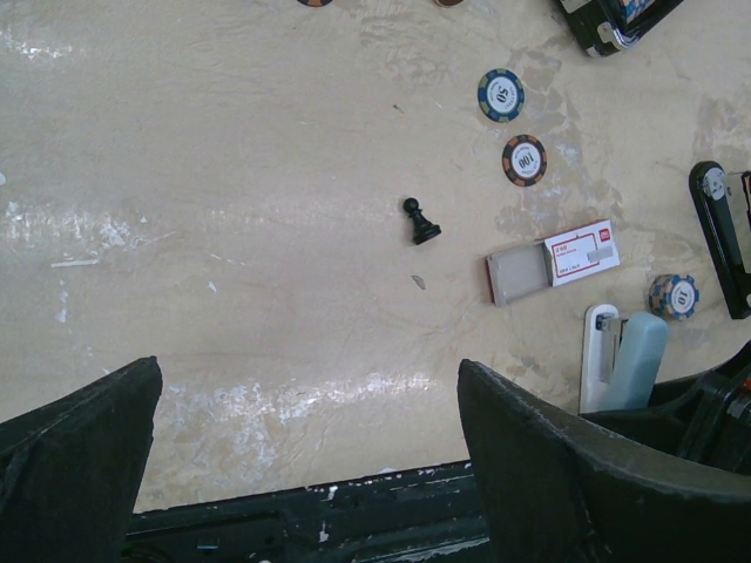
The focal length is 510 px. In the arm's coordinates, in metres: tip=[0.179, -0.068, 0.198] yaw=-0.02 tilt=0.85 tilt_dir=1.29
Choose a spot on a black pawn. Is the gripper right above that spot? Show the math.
Black pawn: pixel (426, 229)
Where the gripper would land: (237, 313)
Error right in the image ≈ 0.129 m
Error up in the image ≈ 0.058 m
Image right, in the arm's axes = (cos(yaw), sin(yaw)) = (cos(-0.02), sin(-0.02)) = (1.000, -0.020)
Image up, in the arm's axes = (-sin(yaw), cos(yaw)) = (0.020, 1.000)
Move = error right * image right + error up * image up = 0.129 * (1.000, -0.020) + 0.058 * (0.020, 1.000) = (0.130, 0.055) m
New position = tip + move = (0.179, -0.068) + (0.130, 0.055) = (0.309, -0.013) m
Distance to move = sqrt(0.130^2 + 0.055^2) = 0.141 m
Lined up (within 0.02 m)? 0.141 >= 0.02, so no
